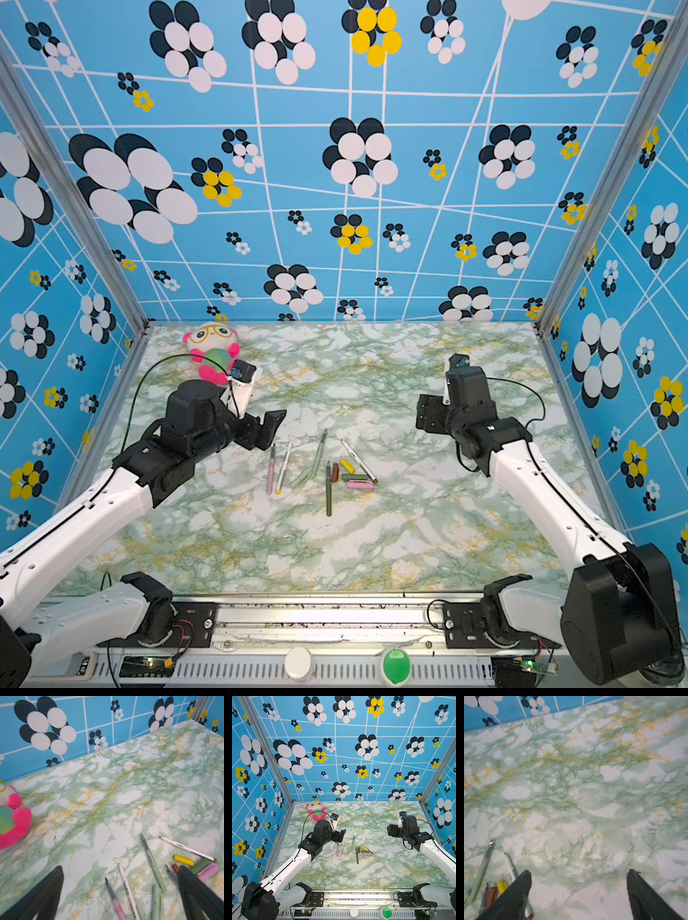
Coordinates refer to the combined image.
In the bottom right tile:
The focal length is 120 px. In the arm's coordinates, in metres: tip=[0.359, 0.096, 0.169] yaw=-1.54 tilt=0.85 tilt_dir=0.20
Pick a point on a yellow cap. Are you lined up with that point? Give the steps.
Yellow cap: at (501, 887)
Where the gripper would land if lowered vertically: (592, 863)
Offset right in the image ~ -0.042 m
Offset up in the image ~ -0.004 m
Image right, in the arm's axes = (cos(yaw), sin(yaw)) = (cos(-1.54), sin(-1.54)) = (0.031, -1.000)
Image up, in the arm's axes = (-sin(yaw), cos(yaw)) = (1.000, 0.031)
Move = offset right * image right + offset up * image up = -0.042 * (0.031, -1.000) + (-0.004) * (1.000, 0.031) = (-0.005, 0.042) m
Goal = tip + move = (0.359, 0.096) + (-0.005, 0.042) = (0.354, 0.138) m
Distance to move = sqrt((-0.005)**2 + 0.042**2) = 0.042 m
Lined up (within 0.02 m)? 0.042 >= 0.02, so no
